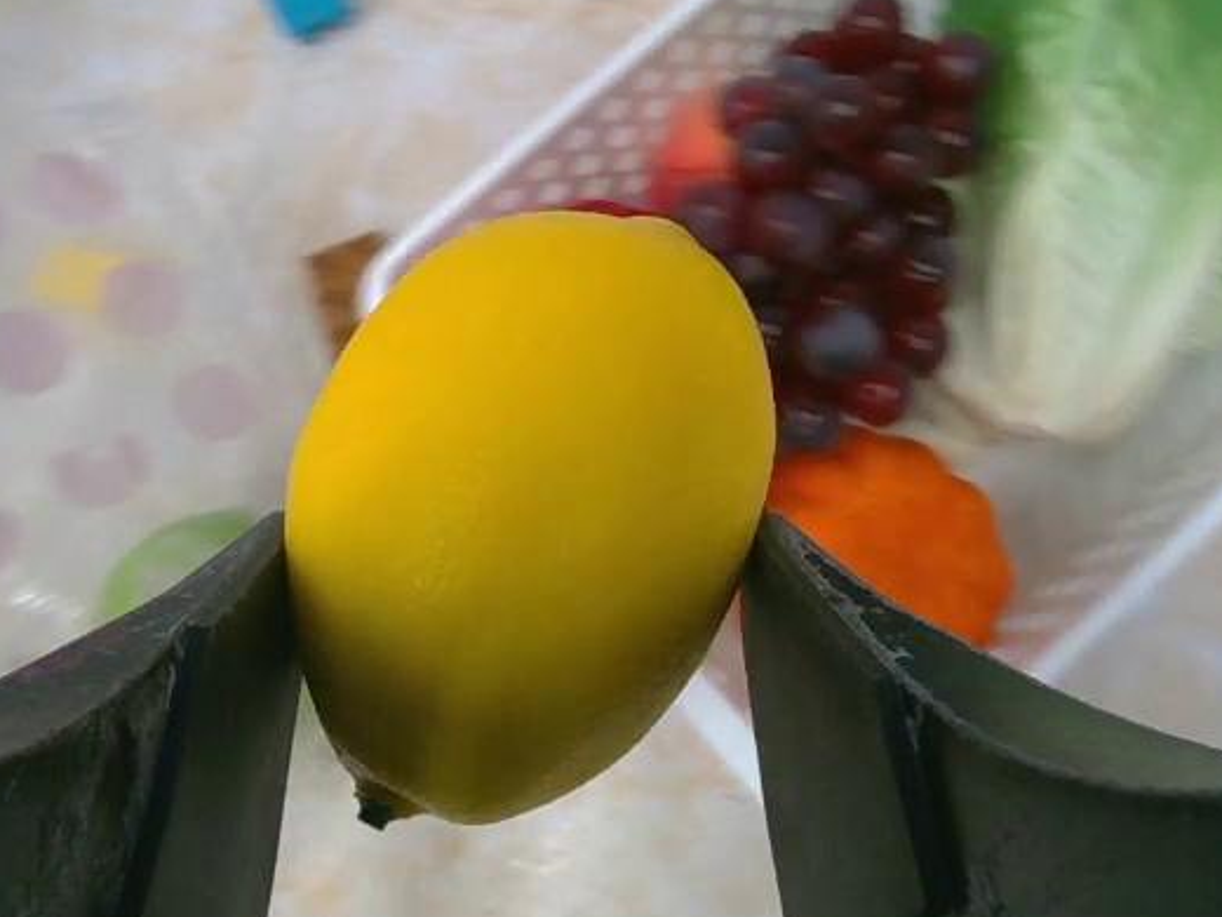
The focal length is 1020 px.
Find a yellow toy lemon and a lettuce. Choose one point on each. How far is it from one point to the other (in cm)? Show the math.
Yellow toy lemon: at (525, 483), depth ≈ 11.1 cm
Lettuce: at (1169, 135), depth ≈ 27.2 cm
Difference in the image plane ≈ 18.6 cm
Depth difference = 27.2 - 11.1 = 16.1 cm
Total distance = sqrt(difference in the image plane^2 + depth difference^2) = sqrt(18.6^2 + 16.1^2) = 24.6 cm
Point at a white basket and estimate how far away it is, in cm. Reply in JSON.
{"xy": [1115, 506], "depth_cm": 33.3}
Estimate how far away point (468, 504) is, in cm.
11.0
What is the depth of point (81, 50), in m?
0.46
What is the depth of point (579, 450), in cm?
11.2
